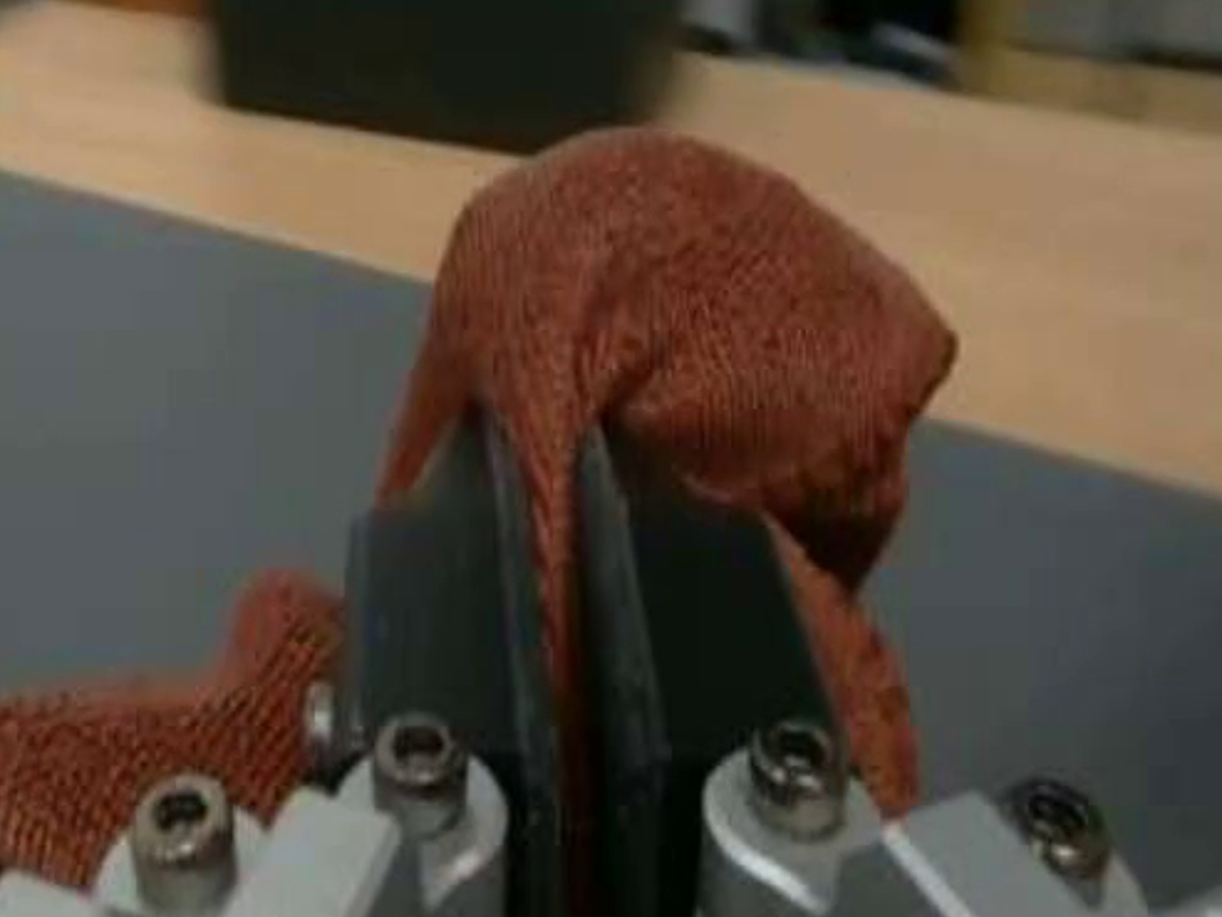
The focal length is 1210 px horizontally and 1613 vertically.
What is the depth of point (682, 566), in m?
0.107
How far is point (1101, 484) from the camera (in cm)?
34.7
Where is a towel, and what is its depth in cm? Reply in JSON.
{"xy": [635, 283], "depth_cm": 13.4}
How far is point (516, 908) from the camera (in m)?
0.093
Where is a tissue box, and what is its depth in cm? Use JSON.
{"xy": [494, 23], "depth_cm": 53.6}
